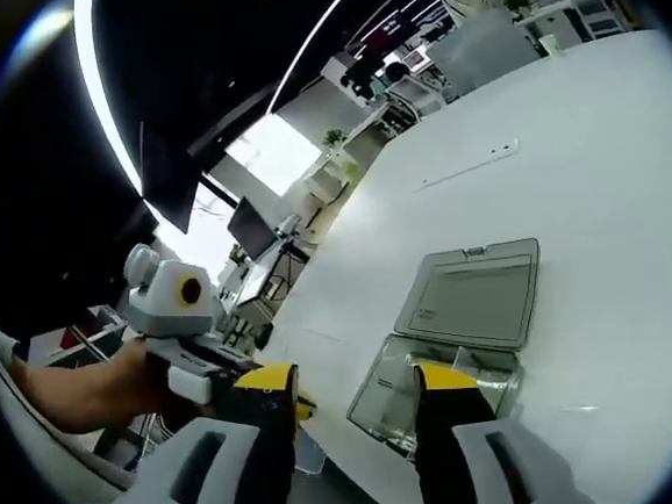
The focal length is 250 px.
distance from camera to the point at <183, 253>	369 centimeters
distance from camera to the point at <276, 361>	59 centimeters
distance from camera to the point at <373, 332>	37 centimeters
distance from camera to the point at <513, 387>	14 centimeters
distance from camera to the point at <244, 157>	446 centimeters
distance from camera to the point at <270, 100>	427 centimeters
